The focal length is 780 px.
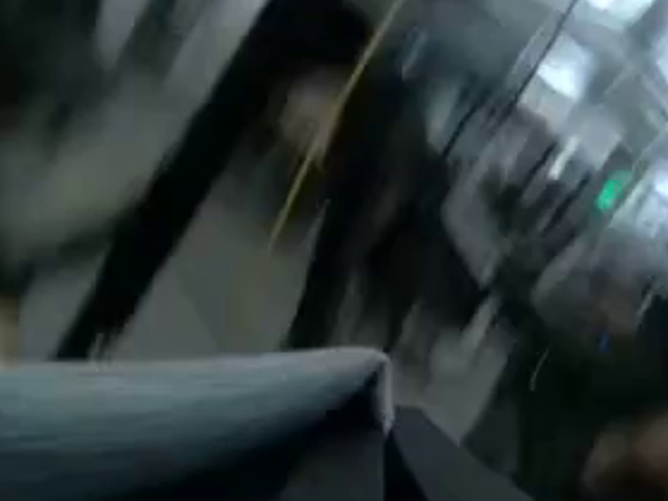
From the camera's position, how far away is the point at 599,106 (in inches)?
163.55

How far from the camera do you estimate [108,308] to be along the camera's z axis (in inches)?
25.64

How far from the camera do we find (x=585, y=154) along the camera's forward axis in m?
4.14

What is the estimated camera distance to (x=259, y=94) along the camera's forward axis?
2.023ft

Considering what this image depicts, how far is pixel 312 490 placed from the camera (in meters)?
0.08

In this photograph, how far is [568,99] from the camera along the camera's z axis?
4.14 meters

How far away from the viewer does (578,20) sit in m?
4.09
